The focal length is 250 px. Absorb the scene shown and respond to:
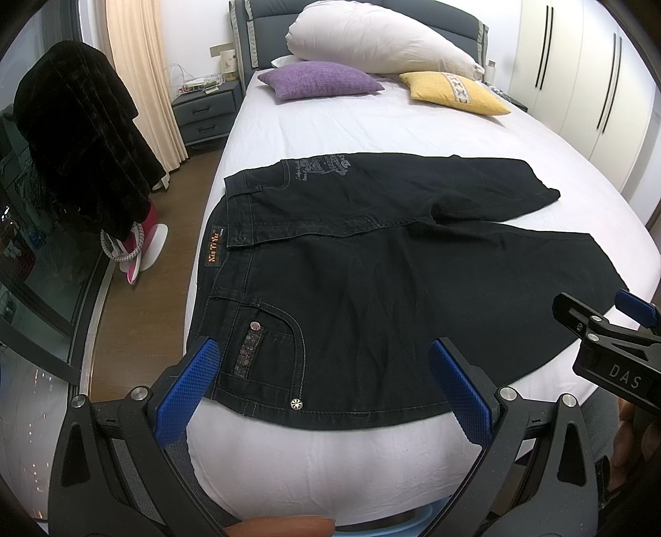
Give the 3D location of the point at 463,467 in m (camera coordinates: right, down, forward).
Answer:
(0.147, 0.204, 0.186)

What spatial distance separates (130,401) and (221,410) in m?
0.21

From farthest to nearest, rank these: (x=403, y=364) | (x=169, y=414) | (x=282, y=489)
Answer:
(x=403, y=364) > (x=282, y=489) > (x=169, y=414)

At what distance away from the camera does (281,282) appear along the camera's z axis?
323 millimetres

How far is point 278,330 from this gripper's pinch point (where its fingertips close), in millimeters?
167

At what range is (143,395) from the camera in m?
0.06

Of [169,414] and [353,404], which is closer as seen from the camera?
[169,414]

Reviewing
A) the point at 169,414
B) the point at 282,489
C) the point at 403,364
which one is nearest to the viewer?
the point at 169,414

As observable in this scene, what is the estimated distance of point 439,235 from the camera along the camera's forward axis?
36.6cm

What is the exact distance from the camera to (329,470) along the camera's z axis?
0.20 m

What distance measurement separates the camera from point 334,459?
205 millimetres

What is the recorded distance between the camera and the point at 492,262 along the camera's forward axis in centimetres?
34.1

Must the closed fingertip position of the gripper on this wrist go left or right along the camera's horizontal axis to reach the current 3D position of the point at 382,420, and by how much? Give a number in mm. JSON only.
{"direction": "right", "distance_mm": 58}

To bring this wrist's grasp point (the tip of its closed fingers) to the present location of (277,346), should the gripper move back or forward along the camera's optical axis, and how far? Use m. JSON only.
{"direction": "forward", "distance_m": 0.145}

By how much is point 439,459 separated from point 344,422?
112 mm

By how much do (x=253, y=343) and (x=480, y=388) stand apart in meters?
0.25

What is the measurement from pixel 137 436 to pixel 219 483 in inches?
8.99

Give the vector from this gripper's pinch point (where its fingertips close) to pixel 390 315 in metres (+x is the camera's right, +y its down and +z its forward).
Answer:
(0.077, 0.013, 0.165)

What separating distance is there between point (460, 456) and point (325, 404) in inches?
6.39

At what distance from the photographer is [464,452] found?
0.644 feet

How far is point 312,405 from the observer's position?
23.8cm

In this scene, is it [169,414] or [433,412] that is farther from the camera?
[433,412]

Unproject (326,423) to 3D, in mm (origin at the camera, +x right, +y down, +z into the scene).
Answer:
(1, 148, 228)

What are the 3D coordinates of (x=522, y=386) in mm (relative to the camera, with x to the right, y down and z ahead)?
(250, 140, 230)

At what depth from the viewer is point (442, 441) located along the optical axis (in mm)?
207

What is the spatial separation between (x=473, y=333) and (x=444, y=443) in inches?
5.41

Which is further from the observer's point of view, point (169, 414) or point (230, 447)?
point (230, 447)
